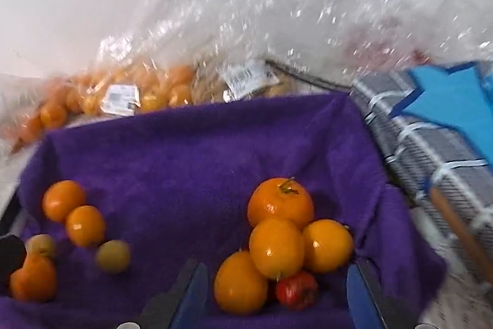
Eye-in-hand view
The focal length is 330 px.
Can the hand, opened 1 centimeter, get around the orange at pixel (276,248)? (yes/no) no
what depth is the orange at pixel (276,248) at Looks like 7.0 inches.
